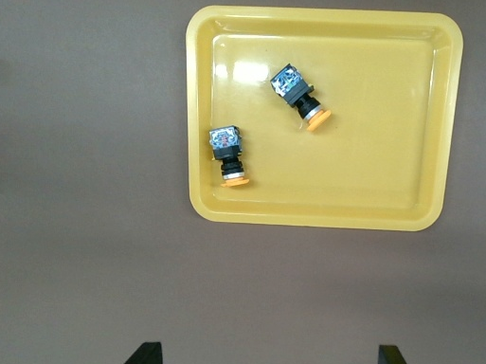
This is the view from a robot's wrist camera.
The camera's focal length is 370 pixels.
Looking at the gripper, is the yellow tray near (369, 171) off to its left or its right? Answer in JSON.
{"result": "right"}
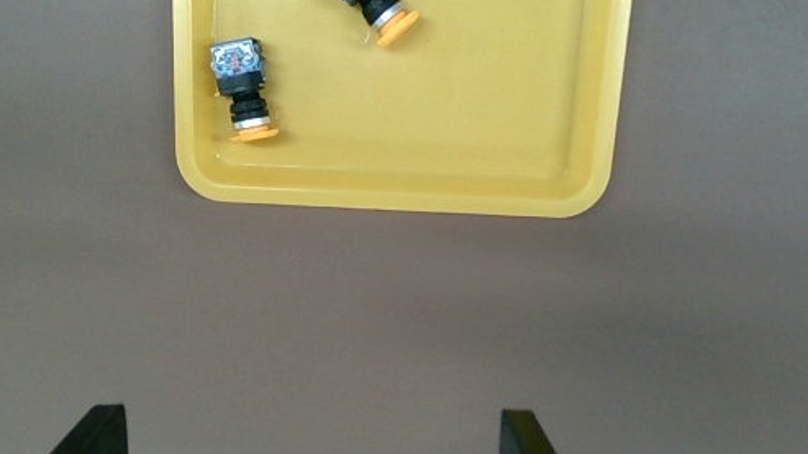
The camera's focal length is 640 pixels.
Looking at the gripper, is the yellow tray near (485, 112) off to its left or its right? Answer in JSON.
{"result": "right"}
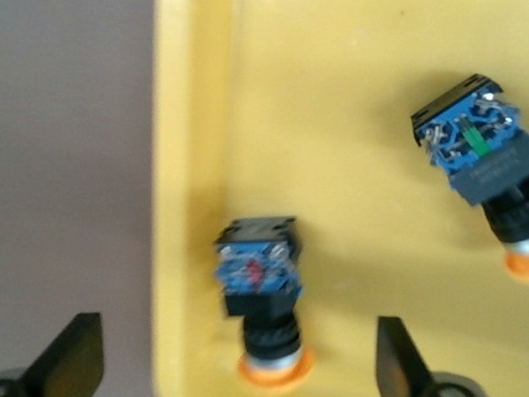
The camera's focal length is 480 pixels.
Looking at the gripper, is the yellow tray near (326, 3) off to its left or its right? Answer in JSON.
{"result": "right"}
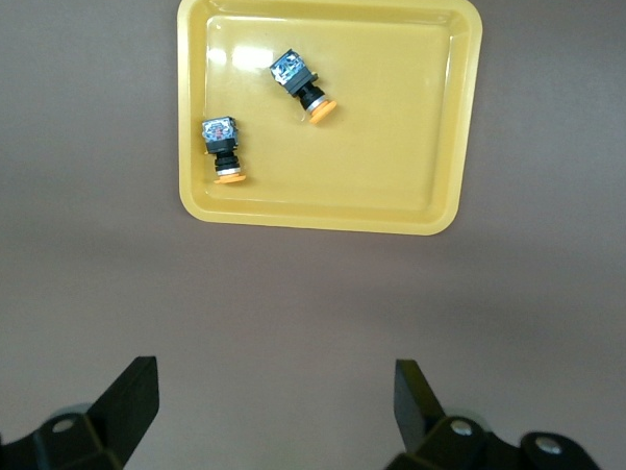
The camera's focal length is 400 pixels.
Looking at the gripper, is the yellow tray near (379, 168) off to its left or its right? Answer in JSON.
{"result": "right"}
